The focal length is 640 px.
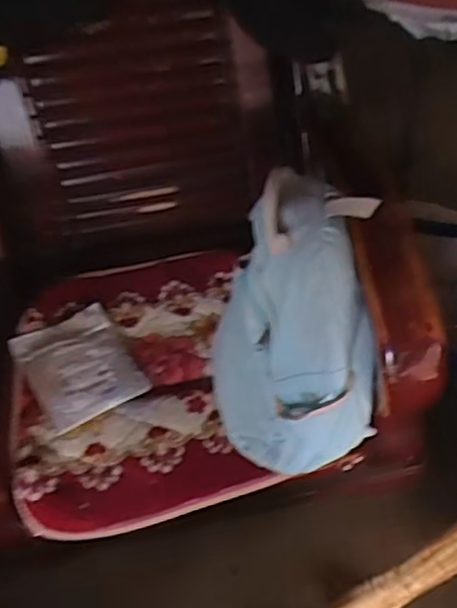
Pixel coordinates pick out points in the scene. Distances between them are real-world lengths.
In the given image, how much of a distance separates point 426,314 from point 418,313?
0.033ft

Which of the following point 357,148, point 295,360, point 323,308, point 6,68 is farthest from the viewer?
point 357,148

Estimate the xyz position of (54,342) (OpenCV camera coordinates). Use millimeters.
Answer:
(-265, 60, 1032)

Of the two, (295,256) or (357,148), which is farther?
(357,148)

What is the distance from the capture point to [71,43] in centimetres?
96.6

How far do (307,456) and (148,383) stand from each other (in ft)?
0.914

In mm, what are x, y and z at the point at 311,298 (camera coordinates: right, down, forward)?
(102, -6, 764)

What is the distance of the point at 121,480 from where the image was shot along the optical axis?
2.970 ft

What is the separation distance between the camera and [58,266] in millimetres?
1129

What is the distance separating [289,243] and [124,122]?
42.7 cm

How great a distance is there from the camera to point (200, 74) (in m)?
1.035

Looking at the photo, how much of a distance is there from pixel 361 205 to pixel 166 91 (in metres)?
0.429

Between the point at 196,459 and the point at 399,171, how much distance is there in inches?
27.64

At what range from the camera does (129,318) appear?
42.37 inches

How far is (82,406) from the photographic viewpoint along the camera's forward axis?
3.169 ft

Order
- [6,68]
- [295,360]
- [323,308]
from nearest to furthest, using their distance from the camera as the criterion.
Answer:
[323,308] → [295,360] → [6,68]

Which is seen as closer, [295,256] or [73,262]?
[295,256]

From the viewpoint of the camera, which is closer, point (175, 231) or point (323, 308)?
point (323, 308)

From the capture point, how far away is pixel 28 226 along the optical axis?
3.542ft

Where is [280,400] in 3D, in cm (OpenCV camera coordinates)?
(7.3, 13.2, 86.9)

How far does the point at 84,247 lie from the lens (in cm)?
113.6

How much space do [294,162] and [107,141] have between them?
0.332m

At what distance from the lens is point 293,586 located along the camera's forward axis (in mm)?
1085
